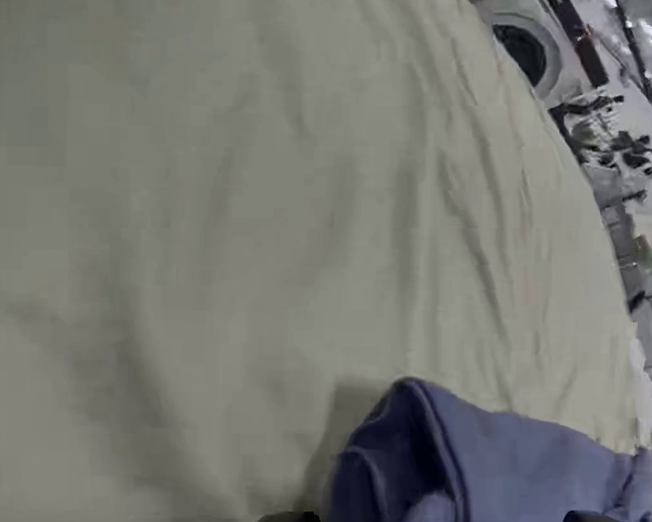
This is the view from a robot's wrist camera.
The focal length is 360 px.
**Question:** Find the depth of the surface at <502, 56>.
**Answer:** 50.7 centimetres

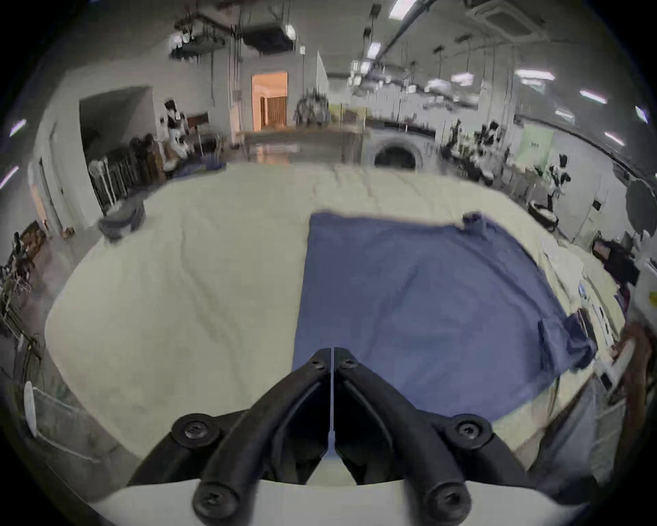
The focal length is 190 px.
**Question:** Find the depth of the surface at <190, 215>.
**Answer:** 43.1 centimetres

